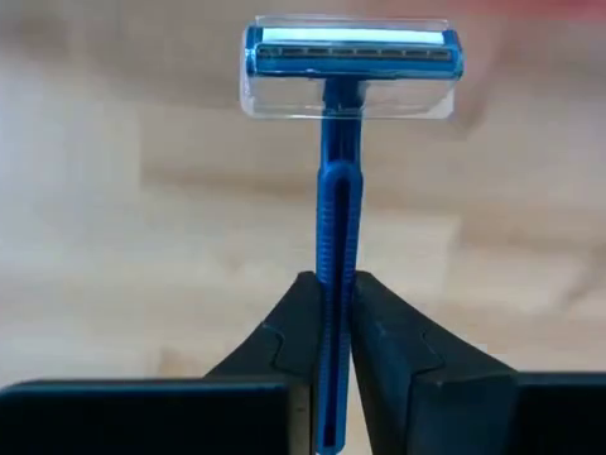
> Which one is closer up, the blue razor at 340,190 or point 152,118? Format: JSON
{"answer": "blue razor at 340,190"}
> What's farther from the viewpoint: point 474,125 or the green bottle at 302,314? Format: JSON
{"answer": null}
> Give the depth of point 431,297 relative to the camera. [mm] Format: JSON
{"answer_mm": 212}
